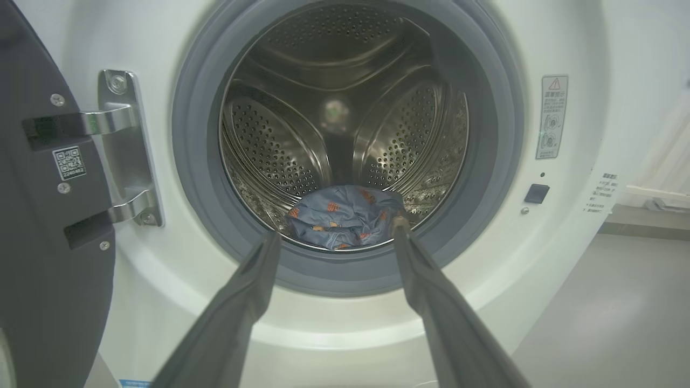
**Quick one: depth of the surface at [298, 350]? Use a full sentence.**
In camera coordinates, the surface at [298, 350] has a depth of 33.9 centimeters.

**Quick one: depth of the perforated steel drum seen at [333, 81]? Use a full sentence.**
In camera coordinates, the perforated steel drum seen at [333, 81] has a depth of 52.6 centimeters.

**Quick one: depth of the surface at [598, 296]? Use a full sentence.**
In camera coordinates, the surface at [598, 296] has a depth of 87.4 centimeters.

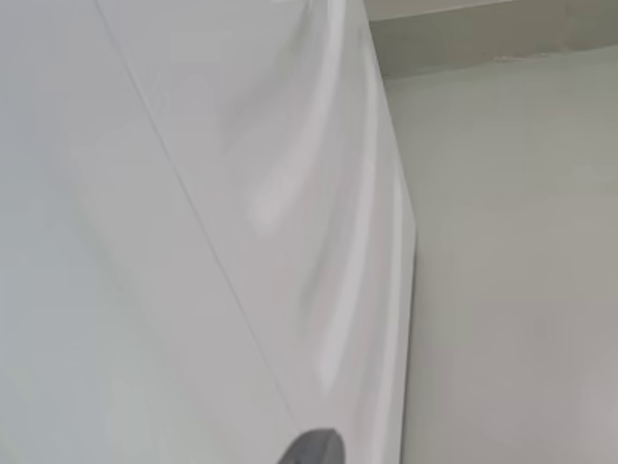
**Quick one: depth of the surface at [398, 239]? Use a full sentence.**
In camera coordinates, the surface at [398, 239] has a depth of 64.1 centimeters.

**Quick one: depth of the surface at [539, 376]? Use a full sentence.**
In camera coordinates, the surface at [539, 376] has a depth of 57.2 centimeters.

**Quick one: depth of the surface at [219, 259]? Use a full sentence.**
In camera coordinates, the surface at [219, 259] has a depth of 27.4 centimeters.

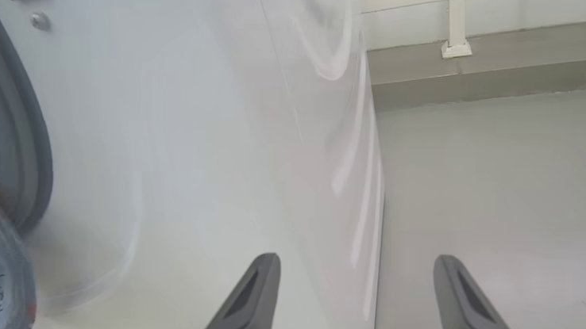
**Quick one: depth of the surface at [208, 79]? Use a full sentence.**
In camera coordinates, the surface at [208, 79] has a depth of 19.5 centimeters.

**Quick one: depth of the surface at [54, 118]? Use a full sentence.**
In camera coordinates, the surface at [54, 118] has a depth of 25.5 centimeters.

**Quick one: depth of the surface at [420, 305]? Use a full sentence.**
In camera coordinates, the surface at [420, 305] has a depth of 50.9 centimeters.

